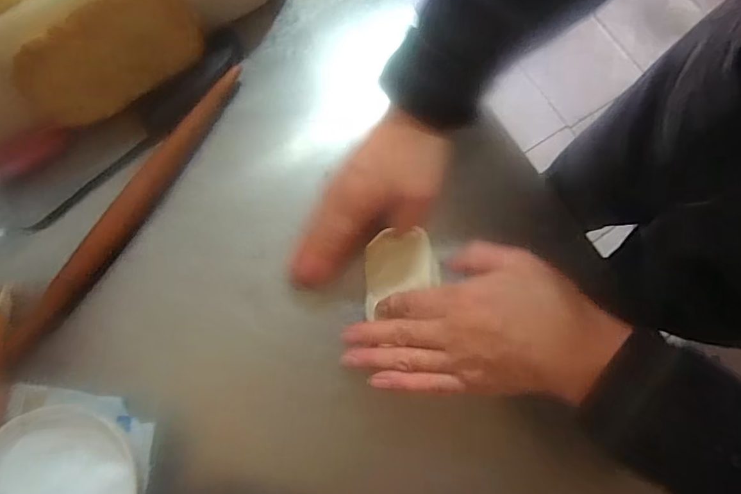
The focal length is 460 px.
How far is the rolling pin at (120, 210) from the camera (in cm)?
41.5
